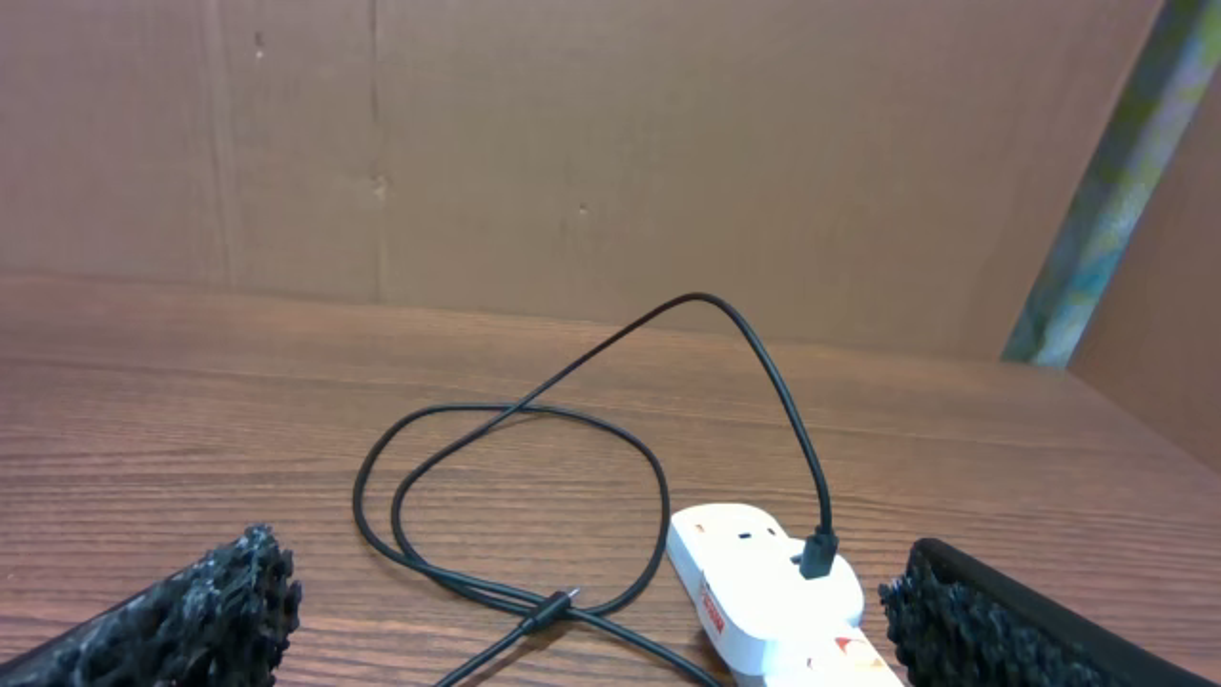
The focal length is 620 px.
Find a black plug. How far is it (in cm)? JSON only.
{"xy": [821, 550], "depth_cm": 26.6}
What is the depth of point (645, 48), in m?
0.537
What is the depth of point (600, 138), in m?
0.565
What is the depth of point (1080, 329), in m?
0.648
